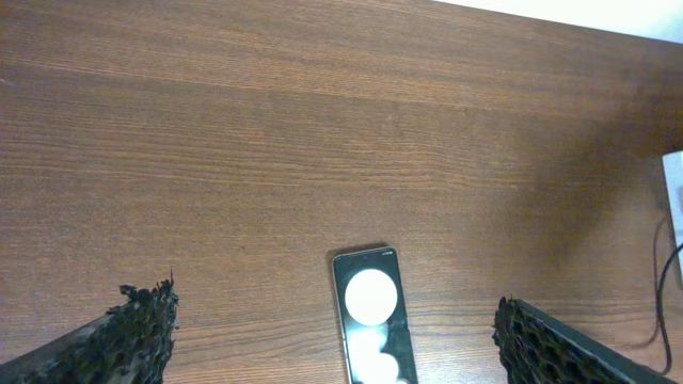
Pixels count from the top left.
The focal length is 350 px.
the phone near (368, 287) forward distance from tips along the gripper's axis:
214 mm
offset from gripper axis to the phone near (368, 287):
right: 28 mm and down: 179 mm
